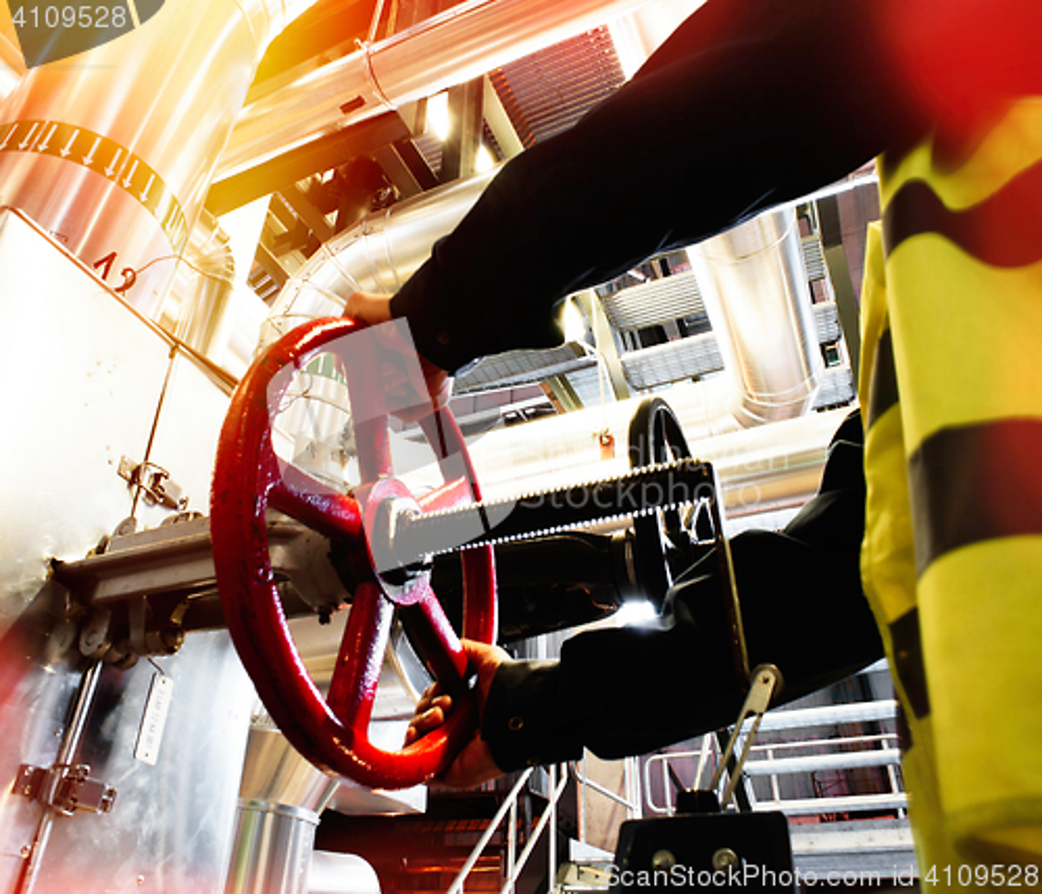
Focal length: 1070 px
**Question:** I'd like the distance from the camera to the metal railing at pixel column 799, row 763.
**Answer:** about 455 cm

